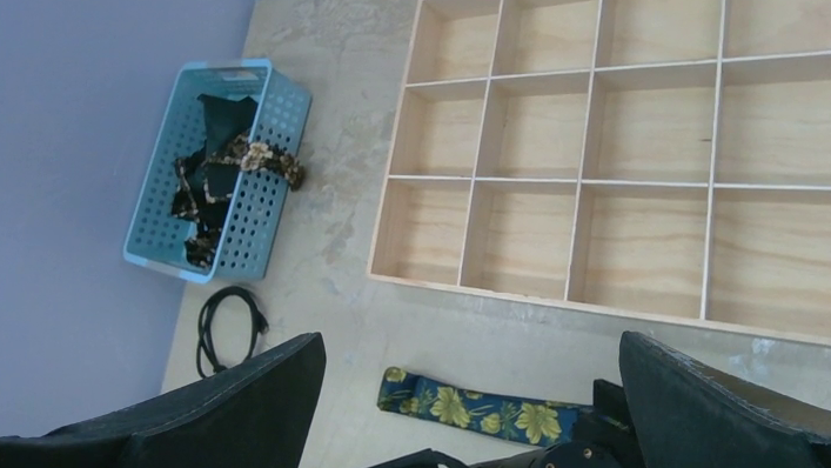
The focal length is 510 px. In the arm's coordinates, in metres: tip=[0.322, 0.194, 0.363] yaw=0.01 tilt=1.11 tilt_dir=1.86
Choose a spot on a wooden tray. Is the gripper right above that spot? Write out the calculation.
Wooden tray: pixel (637, 166)
Spot straight below the gripper: (661, 361)
Gap right in the picture: about 0.000 m
Gap up in the picture: about 0.179 m
Picture right, in the arm's axes = (cos(yaw), sin(yaw)) = (cos(0.01), sin(0.01)) = (1.000, 0.010)
Picture up, in the arm's axes = (-sin(yaw), cos(yaw)) = (-0.010, 1.000)
Move = gap right * picture right + gap up * picture up = 0.000 * (1.000, 0.010) + 0.179 * (-0.010, 1.000) = (-0.002, 0.179) m
Goal = tip + move = (0.322, 0.194) + (-0.002, 0.179) = (0.320, 0.373) m
Length of the move = sqrt((-0.002)^2 + 0.179^2) = 0.179 m
Lined up (within 0.02 m)? 0.179 >= 0.02, so no
